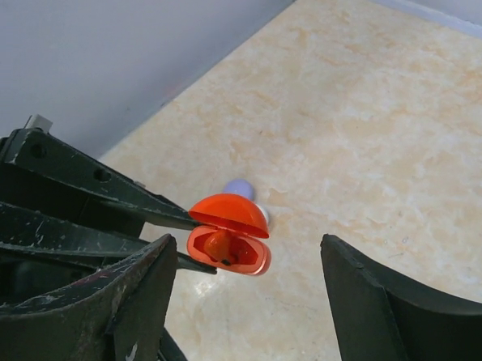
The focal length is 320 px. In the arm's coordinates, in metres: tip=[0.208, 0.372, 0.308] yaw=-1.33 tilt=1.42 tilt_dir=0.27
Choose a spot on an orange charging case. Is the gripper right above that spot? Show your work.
Orange charging case: at (225, 244)
Spot straight below the gripper: (260, 257)
Error right in the image ≈ -0.019 m
Error up in the image ≈ 0.008 m
Image right, in the arm's axes = (cos(yaw), sin(yaw)) = (cos(-1.33), sin(-1.33)) = (0.238, -0.971)
Image up, in the arm's axes = (-sin(yaw), cos(yaw)) = (0.971, 0.238)
Move = error right * image right + error up * image up = -0.019 * (0.238, -0.971) + 0.008 * (0.971, 0.238) = (0.003, 0.020) m
Target = tip + move = (0.208, 0.372) + (0.003, 0.020) = (0.211, 0.392) m
Distance to move = sqrt(0.003^2 + 0.020^2) = 0.02022 m
Lined up (within 0.02 m)? 0.02022 >= 0.02, so no
